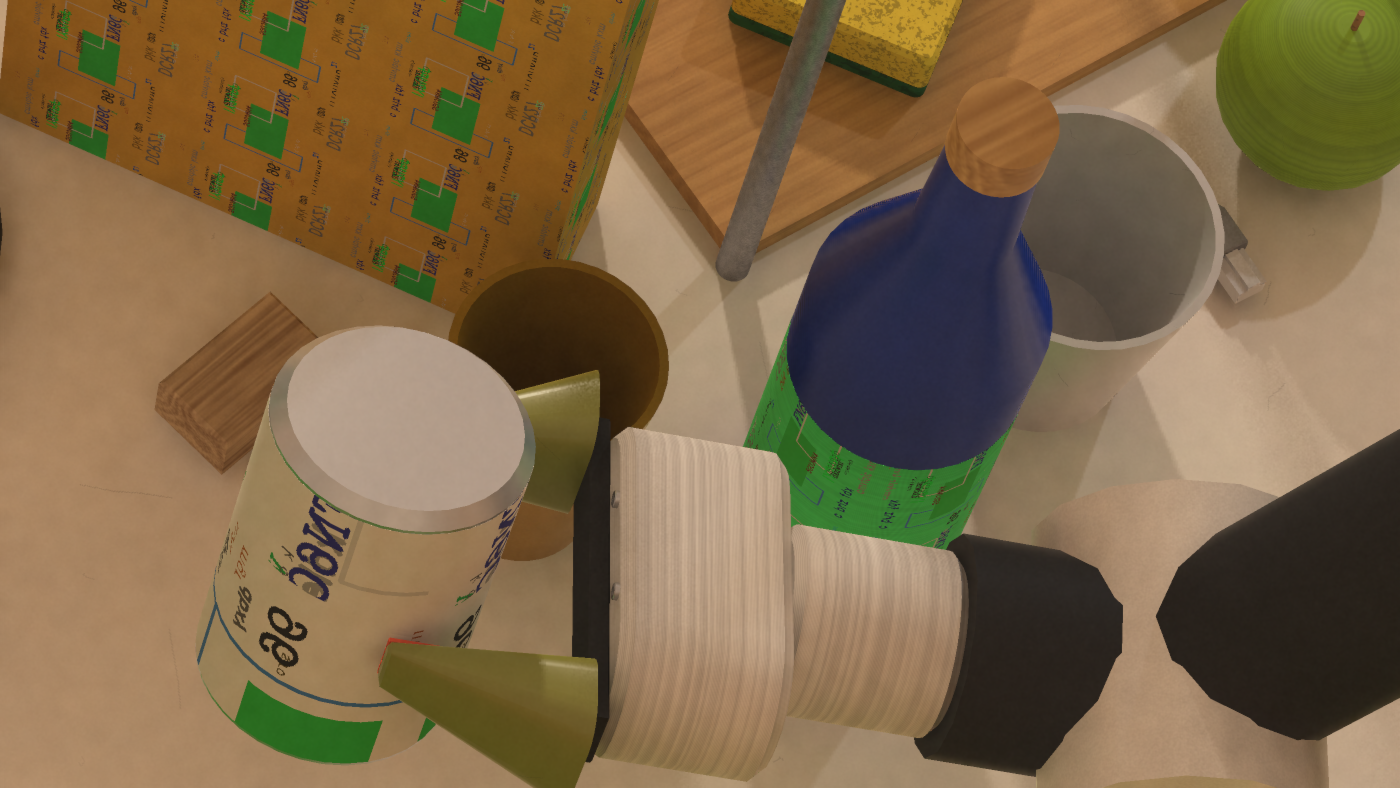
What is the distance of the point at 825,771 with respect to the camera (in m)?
1.827

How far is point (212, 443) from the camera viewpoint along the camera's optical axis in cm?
182.7

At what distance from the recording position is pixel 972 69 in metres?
1.944

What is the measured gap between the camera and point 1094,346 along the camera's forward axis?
5.940 feet

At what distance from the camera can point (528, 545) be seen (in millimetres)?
1828

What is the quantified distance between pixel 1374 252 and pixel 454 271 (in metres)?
0.330

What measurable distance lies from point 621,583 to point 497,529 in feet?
0.150

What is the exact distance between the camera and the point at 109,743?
1792 millimetres

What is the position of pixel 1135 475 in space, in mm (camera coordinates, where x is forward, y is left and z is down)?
(1894, -148, 28)

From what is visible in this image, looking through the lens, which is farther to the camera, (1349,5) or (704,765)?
(1349,5)

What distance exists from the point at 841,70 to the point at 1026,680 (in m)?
0.426

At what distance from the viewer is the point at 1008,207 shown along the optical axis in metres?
1.612

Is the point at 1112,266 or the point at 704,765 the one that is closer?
the point at 704,765

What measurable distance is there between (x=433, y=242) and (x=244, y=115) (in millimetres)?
76

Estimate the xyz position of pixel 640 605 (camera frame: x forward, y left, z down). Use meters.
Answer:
(1.530, 0.016, 0.058)

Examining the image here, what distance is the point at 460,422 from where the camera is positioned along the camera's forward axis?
1517 millimetres
